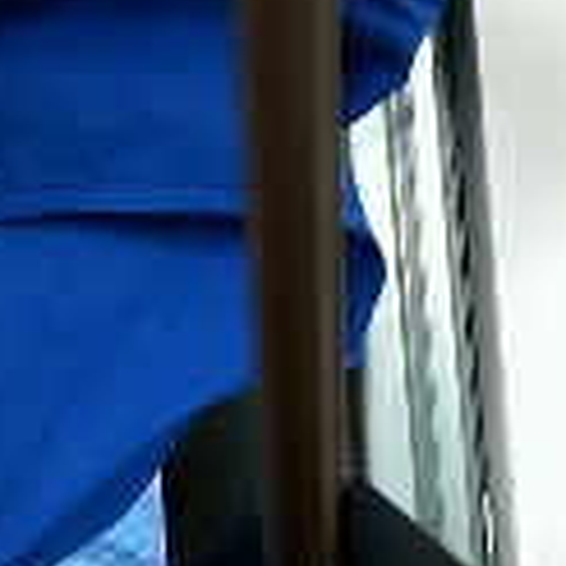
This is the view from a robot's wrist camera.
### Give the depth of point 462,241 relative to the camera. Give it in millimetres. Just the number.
334

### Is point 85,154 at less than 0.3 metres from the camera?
Yes.

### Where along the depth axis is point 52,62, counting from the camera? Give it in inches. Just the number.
9.1

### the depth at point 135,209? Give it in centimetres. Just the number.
24.0

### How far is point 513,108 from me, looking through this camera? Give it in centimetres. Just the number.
34.1

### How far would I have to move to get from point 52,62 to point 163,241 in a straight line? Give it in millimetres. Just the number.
45

